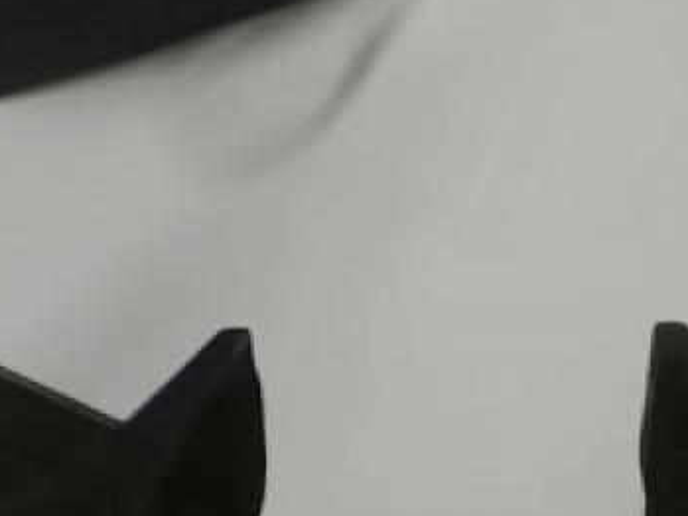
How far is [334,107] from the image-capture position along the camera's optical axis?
1.708 ft

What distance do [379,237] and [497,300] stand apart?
0.066 m

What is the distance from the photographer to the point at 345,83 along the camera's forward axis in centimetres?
52.9

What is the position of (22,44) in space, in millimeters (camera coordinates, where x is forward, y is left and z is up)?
(500, 159, 107)

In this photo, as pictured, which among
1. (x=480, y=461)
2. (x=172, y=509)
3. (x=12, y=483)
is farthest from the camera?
(x=12, y=483)

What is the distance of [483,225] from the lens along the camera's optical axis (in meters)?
0.484

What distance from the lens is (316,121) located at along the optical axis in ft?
1.692

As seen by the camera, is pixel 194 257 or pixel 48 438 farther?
pixel 48 438

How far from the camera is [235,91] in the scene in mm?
524

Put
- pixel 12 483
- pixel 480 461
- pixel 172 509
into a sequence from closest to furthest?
pixel 172 509 < pixel 480 461 < pixel 12 483

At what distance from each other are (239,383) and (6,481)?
115.8cm

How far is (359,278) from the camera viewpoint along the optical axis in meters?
0.468

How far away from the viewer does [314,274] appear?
1.539 ft

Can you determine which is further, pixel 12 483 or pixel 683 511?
pixel 12 483

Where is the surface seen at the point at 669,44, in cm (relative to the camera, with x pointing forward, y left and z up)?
(54.9, -19.2, 12.6)

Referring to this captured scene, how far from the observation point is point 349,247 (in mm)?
477

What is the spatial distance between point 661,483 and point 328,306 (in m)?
0.358

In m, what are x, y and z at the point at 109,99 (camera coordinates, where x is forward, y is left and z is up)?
(0.519, 0.121, 0.083)

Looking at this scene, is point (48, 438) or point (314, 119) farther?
point (48, 438)

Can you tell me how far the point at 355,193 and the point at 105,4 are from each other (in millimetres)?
155

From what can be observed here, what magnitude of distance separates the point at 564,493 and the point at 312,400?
117mm

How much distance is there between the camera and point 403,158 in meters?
0.504

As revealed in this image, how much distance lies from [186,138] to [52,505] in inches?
17.12
